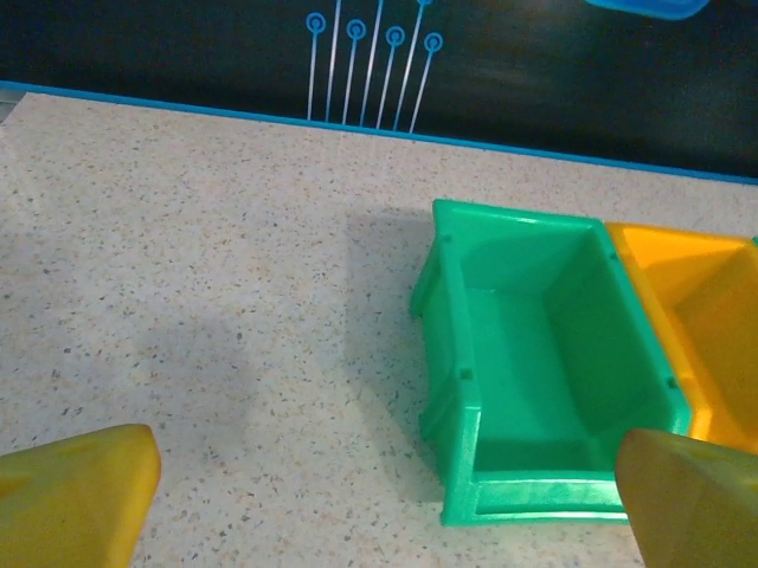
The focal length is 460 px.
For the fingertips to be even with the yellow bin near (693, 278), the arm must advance 25.1 cm.
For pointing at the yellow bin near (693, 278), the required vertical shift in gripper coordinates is down.
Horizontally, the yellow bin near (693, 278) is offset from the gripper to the right.
